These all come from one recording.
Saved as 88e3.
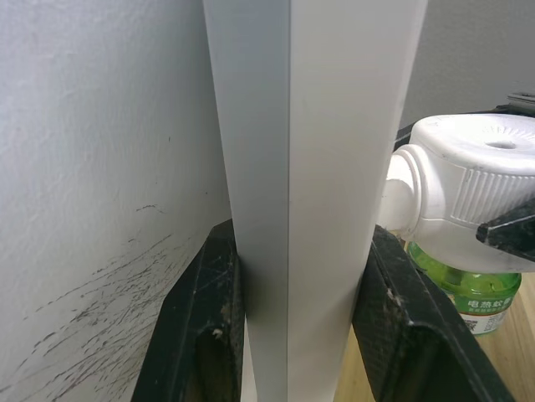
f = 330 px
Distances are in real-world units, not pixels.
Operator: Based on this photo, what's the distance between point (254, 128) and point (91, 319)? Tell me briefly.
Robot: That's roughly 3.0 inches.
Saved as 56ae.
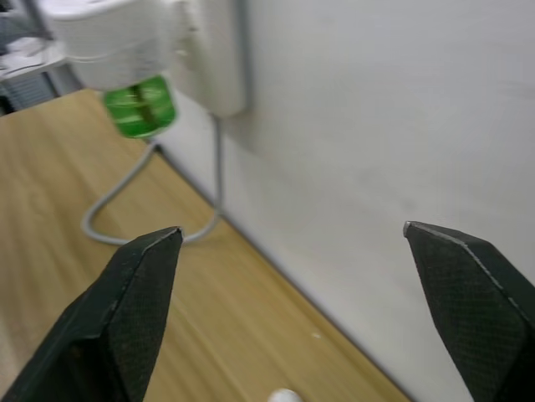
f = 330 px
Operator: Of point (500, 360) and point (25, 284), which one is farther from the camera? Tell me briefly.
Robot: The more distant is point (25, 284).
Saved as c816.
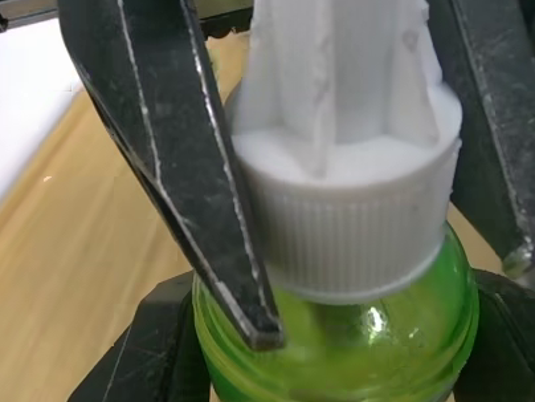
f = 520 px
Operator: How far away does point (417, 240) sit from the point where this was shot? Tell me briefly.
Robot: Approximately 2.4 inches.
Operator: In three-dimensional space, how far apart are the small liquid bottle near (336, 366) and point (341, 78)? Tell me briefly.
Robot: Estimated: 1.4 inches.
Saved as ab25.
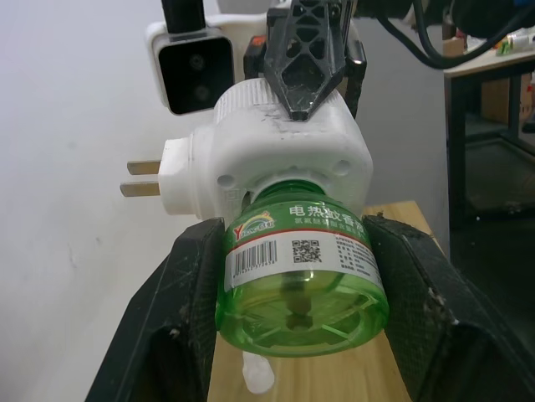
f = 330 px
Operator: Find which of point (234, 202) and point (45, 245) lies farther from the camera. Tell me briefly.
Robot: It's point (45, 245).
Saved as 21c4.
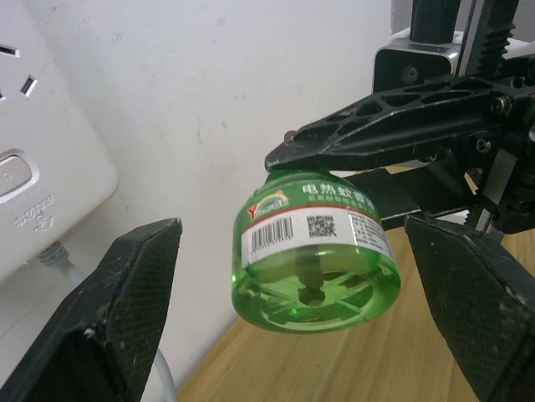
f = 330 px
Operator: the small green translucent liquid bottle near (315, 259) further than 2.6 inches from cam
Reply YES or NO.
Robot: YES
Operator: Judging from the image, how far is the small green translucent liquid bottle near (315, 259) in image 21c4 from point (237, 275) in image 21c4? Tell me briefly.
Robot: Somewhere around 0.9 inches.
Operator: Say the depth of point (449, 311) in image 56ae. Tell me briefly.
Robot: 3.1 inches, roughly.
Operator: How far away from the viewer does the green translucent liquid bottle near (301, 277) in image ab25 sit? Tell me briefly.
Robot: It's about 2.6 inches away.
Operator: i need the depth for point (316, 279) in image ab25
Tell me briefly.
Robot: Its depth is about 2.6 inches.
